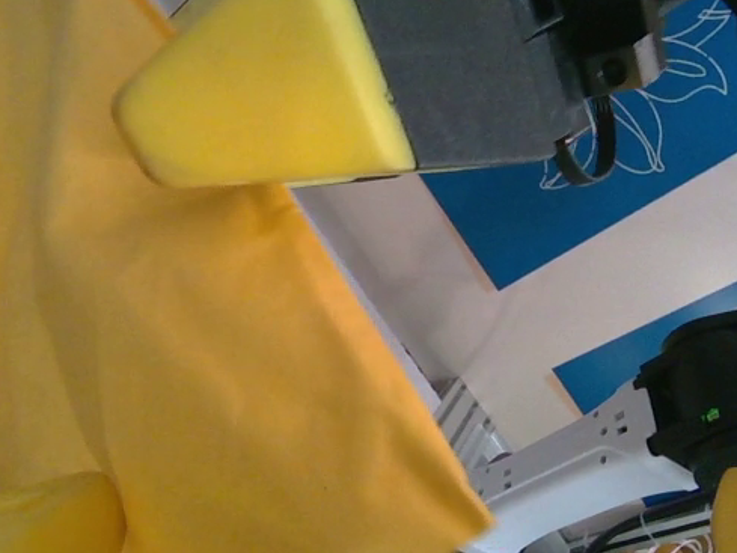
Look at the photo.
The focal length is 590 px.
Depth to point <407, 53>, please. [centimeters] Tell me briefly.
From the lens, point <407, 53> is about 8 cm away.
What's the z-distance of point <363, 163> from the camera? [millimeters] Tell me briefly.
Point <363, 163> lies at roughly 84 mm from the camera.
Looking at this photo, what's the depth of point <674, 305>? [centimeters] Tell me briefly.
Point <674, 305> is at a depth of 66 cm.
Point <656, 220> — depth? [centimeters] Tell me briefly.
The camera sees point <656, 220> at a depth of 65 cm.
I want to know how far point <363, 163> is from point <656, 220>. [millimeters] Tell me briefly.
The direct distance between point <363, 163> and point <656, 220> works out to 650 mm.
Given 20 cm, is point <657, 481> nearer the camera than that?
nope
